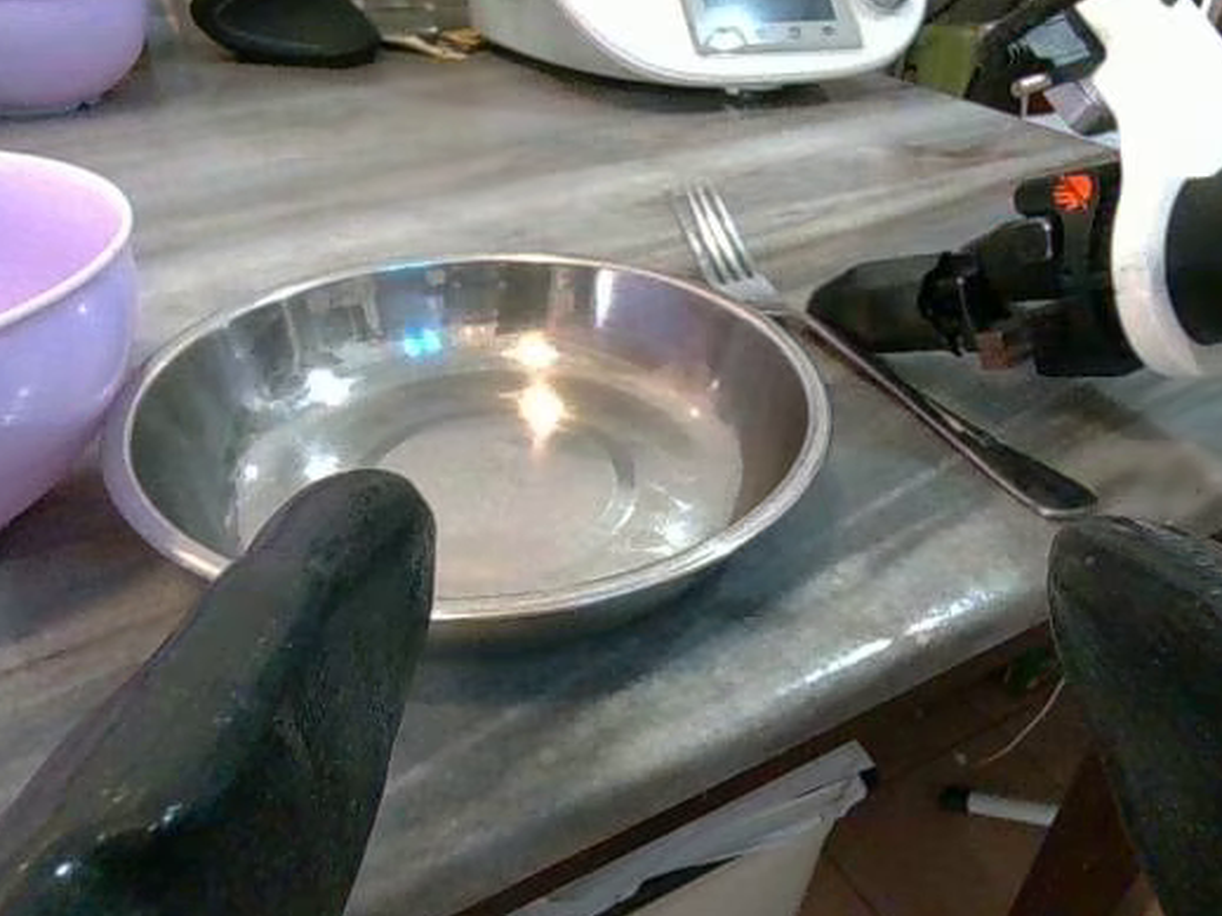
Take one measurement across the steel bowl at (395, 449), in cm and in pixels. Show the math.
Physical size ~ 15.1 cm
Edges: (104, 449), (825, 449)
Apparent size = 825 - 104 = 721 px
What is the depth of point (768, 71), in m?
0.564
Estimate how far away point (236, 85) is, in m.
0.563
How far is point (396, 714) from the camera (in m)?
0.093
